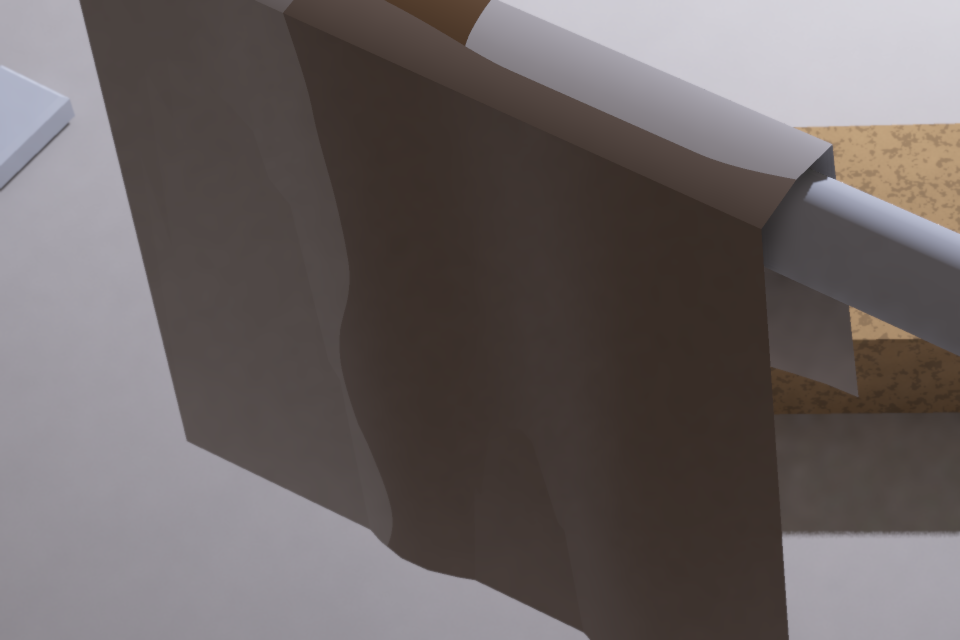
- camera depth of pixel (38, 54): 993 millimetres
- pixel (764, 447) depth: 653 millimetres
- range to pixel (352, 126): 665 millimetres
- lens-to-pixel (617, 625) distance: 740 millimetres
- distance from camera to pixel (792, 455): 851 millimetres
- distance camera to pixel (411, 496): 761 millimetres
